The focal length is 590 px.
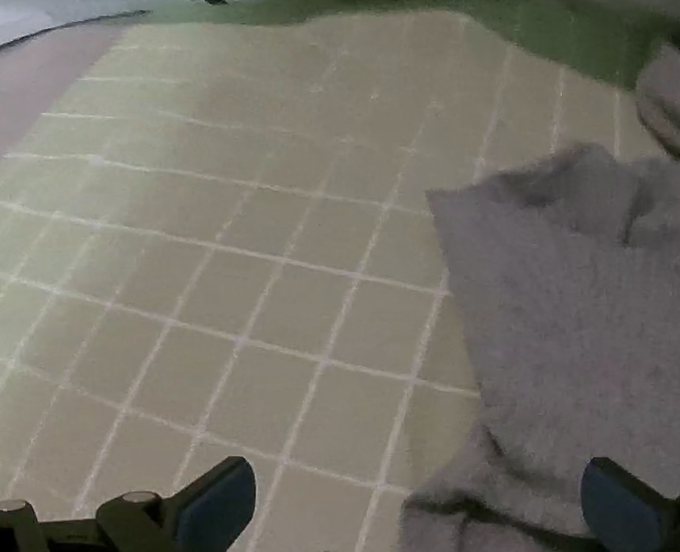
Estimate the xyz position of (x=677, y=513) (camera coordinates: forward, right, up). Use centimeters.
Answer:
(8.4, 5.8, -4.1)

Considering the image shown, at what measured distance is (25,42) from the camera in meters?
0.484

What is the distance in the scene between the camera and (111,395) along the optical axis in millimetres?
248

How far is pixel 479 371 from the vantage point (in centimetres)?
23.3

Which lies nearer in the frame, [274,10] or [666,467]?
[666,467]

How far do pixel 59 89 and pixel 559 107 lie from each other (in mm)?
369

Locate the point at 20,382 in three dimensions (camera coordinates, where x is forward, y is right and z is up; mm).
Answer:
(259, -160, -50)

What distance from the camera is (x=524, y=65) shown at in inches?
14.26

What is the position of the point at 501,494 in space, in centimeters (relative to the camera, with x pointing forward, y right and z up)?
(20.0, 5.8, -8.0)

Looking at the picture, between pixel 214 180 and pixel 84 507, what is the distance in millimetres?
186

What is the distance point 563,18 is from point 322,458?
33.7cm

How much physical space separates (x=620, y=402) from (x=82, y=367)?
239mm

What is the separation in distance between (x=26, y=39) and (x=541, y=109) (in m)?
0.476

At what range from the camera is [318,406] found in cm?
23.4

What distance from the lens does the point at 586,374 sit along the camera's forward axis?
224 millimetres

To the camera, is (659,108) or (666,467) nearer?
(666,467)

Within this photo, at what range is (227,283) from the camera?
0.278 meters

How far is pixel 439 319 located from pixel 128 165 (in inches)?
8.49

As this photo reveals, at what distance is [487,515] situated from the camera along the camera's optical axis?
0.196m

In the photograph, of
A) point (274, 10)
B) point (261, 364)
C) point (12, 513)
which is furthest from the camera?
point (274, 10)

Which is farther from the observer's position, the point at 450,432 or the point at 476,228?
the point at 476,228

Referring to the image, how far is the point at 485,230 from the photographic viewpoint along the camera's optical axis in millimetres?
277

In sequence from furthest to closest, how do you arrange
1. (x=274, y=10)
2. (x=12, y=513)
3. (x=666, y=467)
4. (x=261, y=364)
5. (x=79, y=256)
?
(x=274, y=10) → (x=79, y=256) → (x=261, y=364) → (x=666, y=467) → (x=12, y=513)
